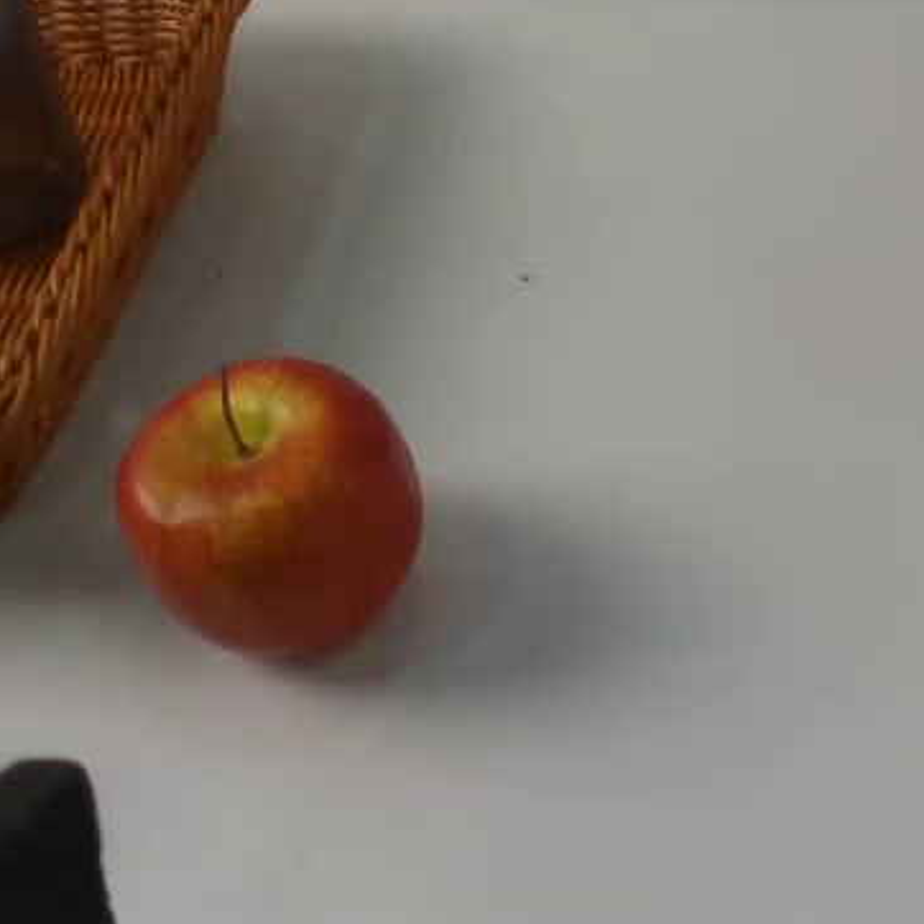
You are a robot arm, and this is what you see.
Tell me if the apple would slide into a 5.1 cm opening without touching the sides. nope
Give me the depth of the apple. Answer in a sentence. I'd say 41.1 cm.
